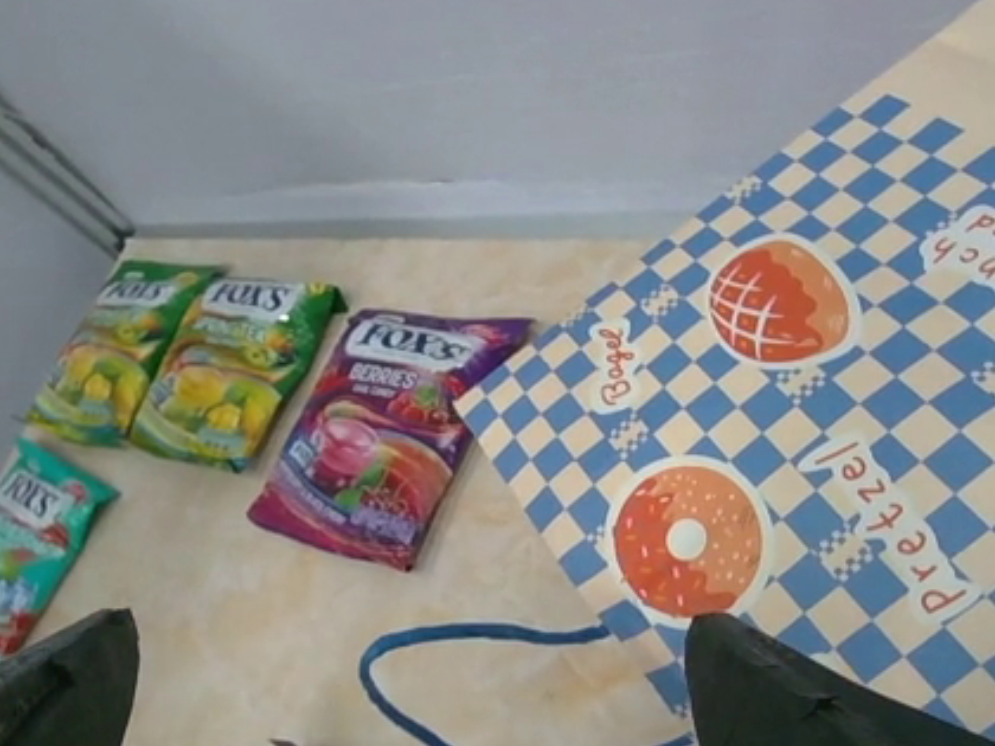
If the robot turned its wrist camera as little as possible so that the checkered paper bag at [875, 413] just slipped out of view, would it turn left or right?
left
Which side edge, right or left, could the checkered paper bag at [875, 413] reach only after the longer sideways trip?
left
